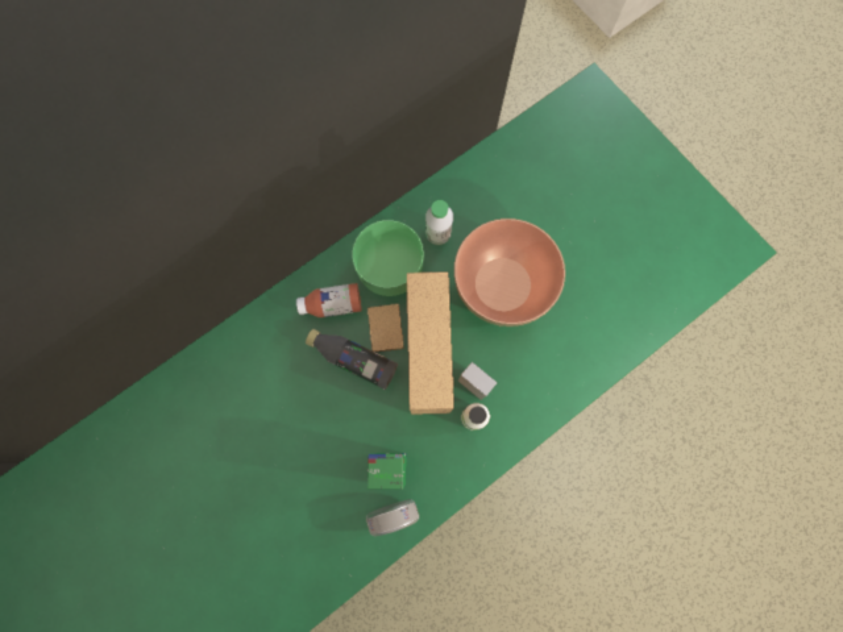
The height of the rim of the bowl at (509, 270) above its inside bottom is 8.6 cm.
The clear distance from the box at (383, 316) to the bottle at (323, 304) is 1.2 cm.
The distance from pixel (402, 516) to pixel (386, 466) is 10.5 cm.
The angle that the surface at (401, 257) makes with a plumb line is 90 degrees.
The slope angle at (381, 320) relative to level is 0 degrees.
